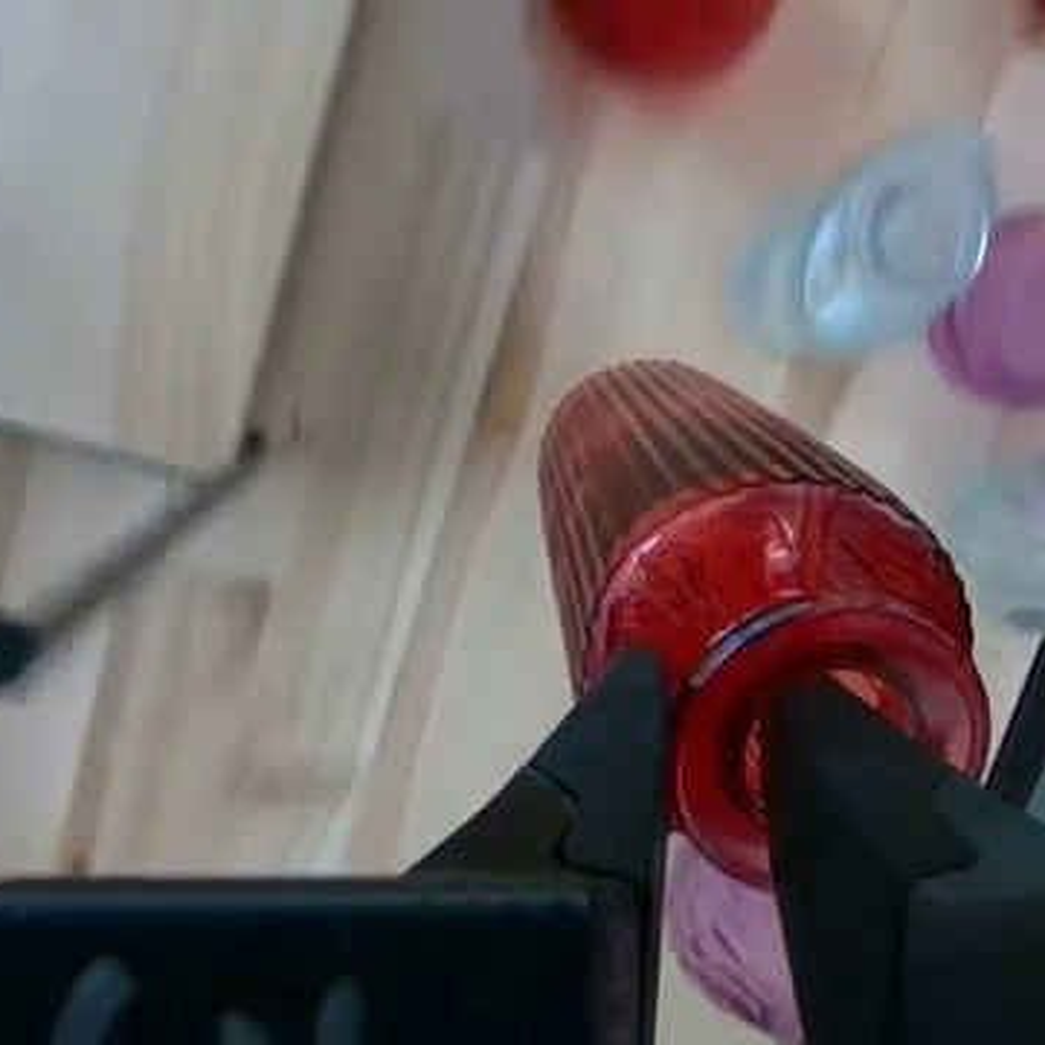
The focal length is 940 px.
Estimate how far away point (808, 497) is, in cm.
10.9
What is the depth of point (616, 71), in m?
0.276
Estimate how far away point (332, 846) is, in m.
0.322
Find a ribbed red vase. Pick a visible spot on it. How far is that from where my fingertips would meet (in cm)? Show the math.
Where the fingertips would meet: pixel (724, 694), depth ≈ 11.0 cm
Ribbed red vase: pixel (750, 564), depth ≈ 10.7 cm
Forward = object depth - fingertip depth = 10.7 - 11.0 = -0.3 cm
Right of the fingertips ≈ 0.3 cm
Down from the fingertips ≈ -1.5 cm
Total distance = sqrt(forward^2 + right^2 + down^2) = sqrt((-0.3)^2 + 0.3^2 + (-1.5)^2) = 1.6 cm
